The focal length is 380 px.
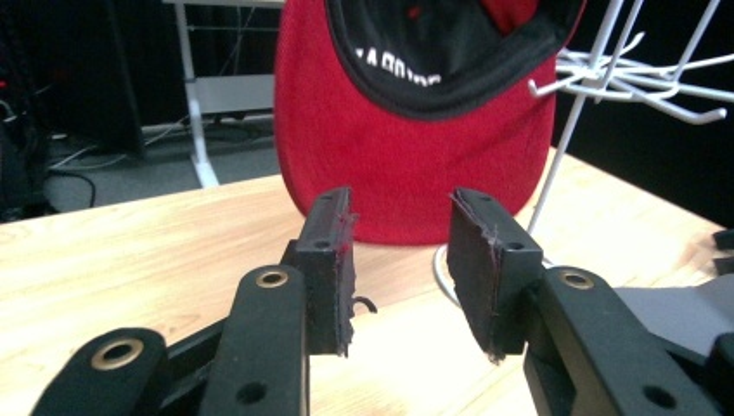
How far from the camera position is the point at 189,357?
0.205 ft

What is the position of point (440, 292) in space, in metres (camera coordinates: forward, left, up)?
(0.352, -0.069, -0.078)

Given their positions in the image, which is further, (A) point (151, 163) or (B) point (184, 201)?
(A) point (151, 163)

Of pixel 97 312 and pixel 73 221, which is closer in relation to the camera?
pixel 97 312

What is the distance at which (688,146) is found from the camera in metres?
1.048

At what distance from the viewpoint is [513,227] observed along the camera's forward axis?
0.083m

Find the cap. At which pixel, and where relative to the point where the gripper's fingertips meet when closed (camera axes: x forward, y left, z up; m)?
(416, 163), offset (0.091, -0.017, 0.032)

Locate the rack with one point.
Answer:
(624, 78)

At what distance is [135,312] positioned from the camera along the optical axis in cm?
29.7

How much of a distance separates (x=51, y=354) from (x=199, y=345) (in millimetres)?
287

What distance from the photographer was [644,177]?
1.155m

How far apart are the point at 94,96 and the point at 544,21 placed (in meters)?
1.674

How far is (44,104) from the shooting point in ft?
5.034

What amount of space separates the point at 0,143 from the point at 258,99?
34.60 inches

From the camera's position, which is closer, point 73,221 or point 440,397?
point 440,397

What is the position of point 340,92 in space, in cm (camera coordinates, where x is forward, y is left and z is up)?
(17.3, 1.2, 5.3)

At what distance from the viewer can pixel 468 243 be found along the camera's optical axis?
0.091m

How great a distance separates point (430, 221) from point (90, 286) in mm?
293

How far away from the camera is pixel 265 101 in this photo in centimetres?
169.6
